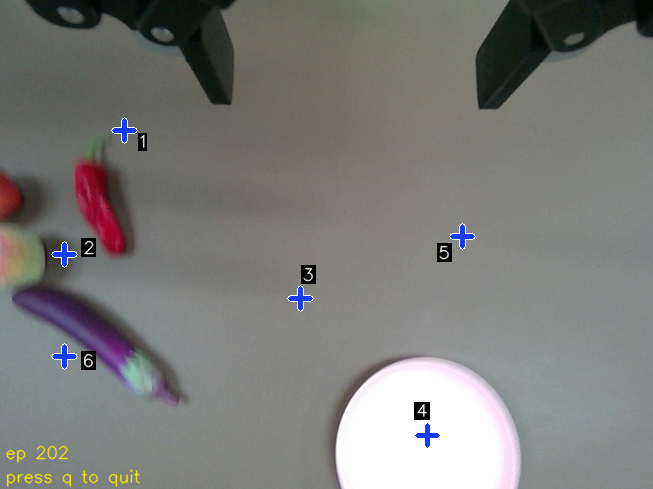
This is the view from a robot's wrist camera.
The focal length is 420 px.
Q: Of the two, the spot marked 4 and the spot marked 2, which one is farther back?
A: The spot marked 2
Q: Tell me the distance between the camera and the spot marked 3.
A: 519 mm
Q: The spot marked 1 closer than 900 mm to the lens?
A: Yes
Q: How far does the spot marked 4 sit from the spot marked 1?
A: 560 mm
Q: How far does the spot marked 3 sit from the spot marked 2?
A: 320 mm
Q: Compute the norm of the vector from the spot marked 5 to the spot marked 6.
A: 523 mm
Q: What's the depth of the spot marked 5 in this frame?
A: 528 mm
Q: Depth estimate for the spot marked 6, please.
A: 515 mm
